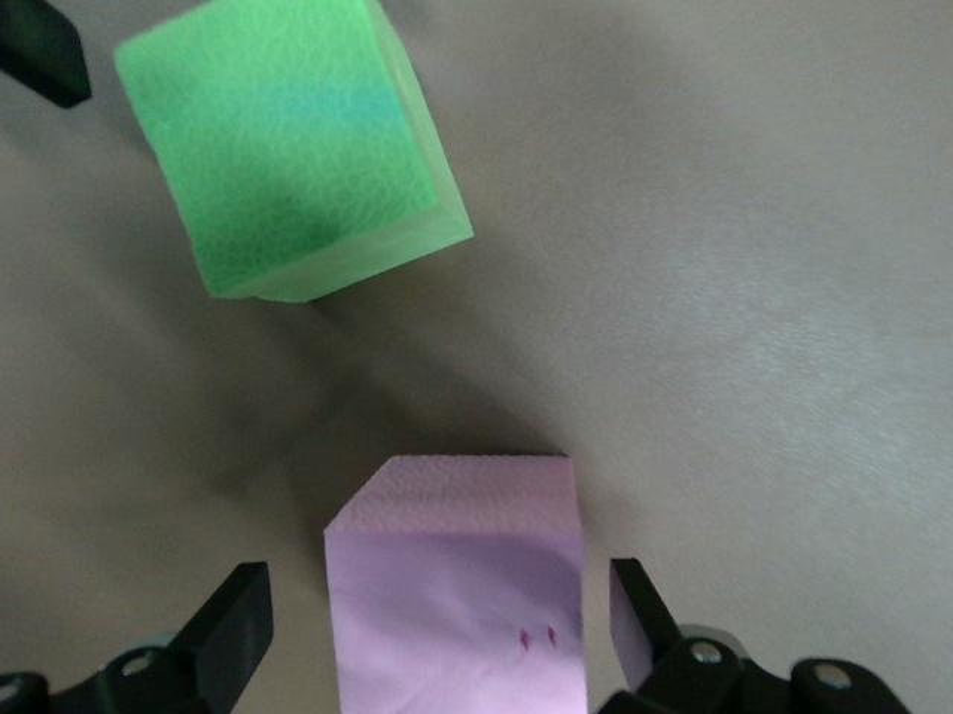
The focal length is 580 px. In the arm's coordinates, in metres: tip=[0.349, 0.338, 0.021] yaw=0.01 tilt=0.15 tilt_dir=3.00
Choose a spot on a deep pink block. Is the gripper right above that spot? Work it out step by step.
Deep pink block: pixel (454, 554)
Where the gripper would land: (442, 568)
Offset right in the image ≈ 0.011 m
Offset up in the image ≈ 0.023 m
Image right, in the arm's axes = (cos(yaw), sin(yaw)) = (cos(0.01), sin(0.01)) = (1.000, 0.010)
Image up, in the arm's axes = (-sin(yaw), cos(yaw)) = (-0.010, 1.000)
Move = offset right × image right + offset up × image up = 0.011 × (1.000, 0.010) + 0.023 × (-0.010, 1.000) = (0.011, 0.023) m
Goal = tip + move = (0.349, 0.338) + (0.011, 0.023) = (0.360, 0.361) m
Distance to move = √(0.011² + 0.023²) = 0.025 m
Lined up (within 0.02 m)? 0.025 ≥ 0.02, so no
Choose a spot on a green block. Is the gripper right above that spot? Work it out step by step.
Green block: pixel (283, 112)
Where the gripper would land: (442, 568)
Offset right in the image ≈ -0.023 m
Offset up in the image ≈ 0.114 m
Image right, in the arm's axes = (cos(yaw), sin(yaw)) = (cos(0.01), sin(0.01)) = (1.000, 0.010)
Image up, in the arm's axes = (-sin(yaw), cos(yaw)) = (-0.010, 1.000)
Move = offset right × image right + offset up × image up = -0.023 × (1.000, 0.010) + 0.114 × (-0.010, 1.000) = (-0.024, 0.114) m
Goal = tip + move = (0.349, 0.338) + (-0.024, 0.114) = (0.325, 0.452) m
Distance to move = √((-0.024)² + 0.114²) = 0.116 m
Lined up (within 0.02 m)? 0.116 ≥ 0.02, so no
